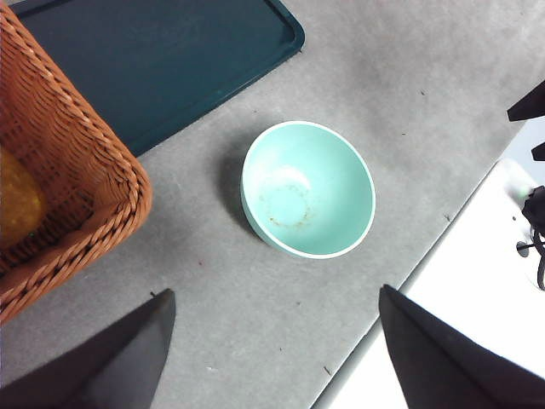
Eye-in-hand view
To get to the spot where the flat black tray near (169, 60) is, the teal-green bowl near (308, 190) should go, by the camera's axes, 132 millimetres to the left, 122 millimetres up and 14 millimetres back.
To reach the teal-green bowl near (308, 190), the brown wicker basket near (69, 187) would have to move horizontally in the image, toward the right.
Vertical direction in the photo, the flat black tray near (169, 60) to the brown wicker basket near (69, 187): down.
